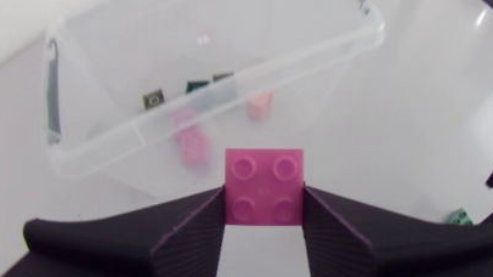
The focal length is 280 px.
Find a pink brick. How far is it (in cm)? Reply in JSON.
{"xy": [264, 180], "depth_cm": 10.4}
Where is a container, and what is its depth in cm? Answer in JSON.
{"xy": [117, 56], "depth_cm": 28.3}
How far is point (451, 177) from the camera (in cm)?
31.5
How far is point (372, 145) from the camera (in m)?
0.341
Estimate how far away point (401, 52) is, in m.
0.435
